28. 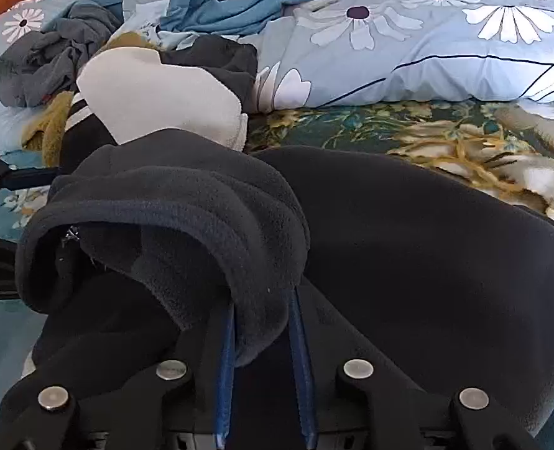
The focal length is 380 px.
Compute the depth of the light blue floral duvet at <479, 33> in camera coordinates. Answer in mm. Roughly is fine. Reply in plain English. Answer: Measured from the camera, the light blue floral duvet at <479, 33> is 328 millimeters away.
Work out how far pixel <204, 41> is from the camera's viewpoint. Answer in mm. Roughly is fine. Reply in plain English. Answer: Pixel <204, 41> is at a depth of 441 millimeters.
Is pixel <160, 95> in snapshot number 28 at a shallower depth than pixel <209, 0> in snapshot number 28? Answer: Yes.
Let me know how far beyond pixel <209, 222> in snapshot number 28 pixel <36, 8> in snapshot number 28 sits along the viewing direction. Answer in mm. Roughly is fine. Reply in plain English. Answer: The front-to-back separation from pixel <209, 222> in snapshot number 28 back to pixel <36, 8> in snapshot number 28 is 804 millimeters.
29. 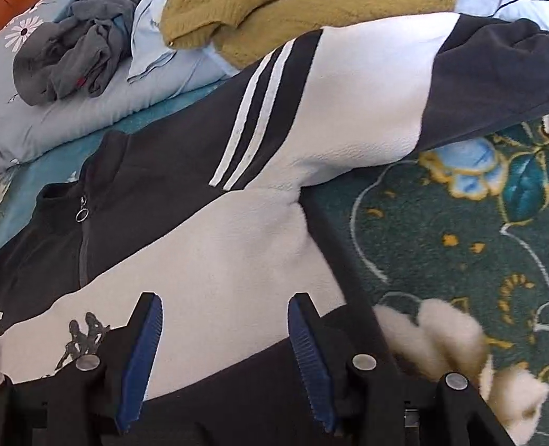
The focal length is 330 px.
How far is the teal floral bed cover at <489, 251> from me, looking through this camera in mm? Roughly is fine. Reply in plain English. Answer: The distance from the camera to the teal floral bed cover at <489, 251> is 169 millimeters.
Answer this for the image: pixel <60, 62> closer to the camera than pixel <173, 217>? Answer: No.
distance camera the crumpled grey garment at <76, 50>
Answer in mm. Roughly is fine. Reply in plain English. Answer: From the lens, the crumpled grey garment at <76, 50> is about 411 millimeters away.
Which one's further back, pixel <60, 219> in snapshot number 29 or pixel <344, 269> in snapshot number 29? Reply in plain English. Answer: Measured from the camera, the farther of pixel <60, 219> in snapshot number 29 and pixel <344, 269> in snapshot number 29 is pixel <60, 219> in snapshot number 29.
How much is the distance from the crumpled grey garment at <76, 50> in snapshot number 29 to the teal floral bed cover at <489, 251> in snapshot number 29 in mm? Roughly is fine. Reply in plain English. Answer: distance from the crumpled grey garment at <76, 50> in snapshot number 29 to the teal floral bed cover at <489, 251> in snapshot number 29 is roughly 600 millimeters
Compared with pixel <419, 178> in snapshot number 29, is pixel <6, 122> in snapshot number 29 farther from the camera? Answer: Yes.
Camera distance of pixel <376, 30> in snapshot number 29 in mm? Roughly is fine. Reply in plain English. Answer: Pixel <376, 30> in snapshot number 29 lies at roughly 233 millimeters from the camera.
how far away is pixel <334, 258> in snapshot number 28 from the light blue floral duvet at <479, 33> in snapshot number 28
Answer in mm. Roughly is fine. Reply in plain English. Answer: The actual distance between the light blue floral duvet at <479, 33> in snapshot number 28 and pixel <334, 258> in snapshot number 28 is close to 328 millimeters.
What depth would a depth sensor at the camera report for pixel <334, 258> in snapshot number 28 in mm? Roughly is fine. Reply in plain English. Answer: The z-distance from the camera to pixel <334, 258> in snapshot number 28 is 170 millimeters.
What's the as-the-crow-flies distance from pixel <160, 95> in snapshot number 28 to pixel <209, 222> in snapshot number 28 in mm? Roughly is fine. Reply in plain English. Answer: The distance from pixel <160, 95> in snapshot number 28 to pixel <209, 222> in snapshot number 28 is 230 millimeters.
